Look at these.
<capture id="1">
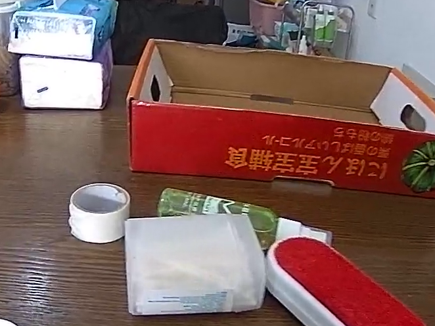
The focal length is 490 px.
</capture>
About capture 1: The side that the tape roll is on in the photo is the left.
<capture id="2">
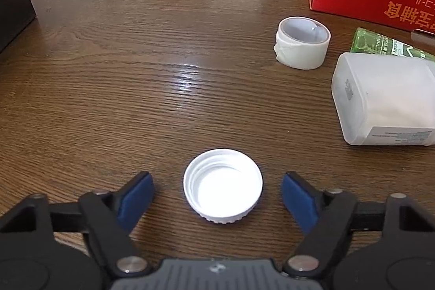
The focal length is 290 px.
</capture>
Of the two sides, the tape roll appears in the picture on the right.
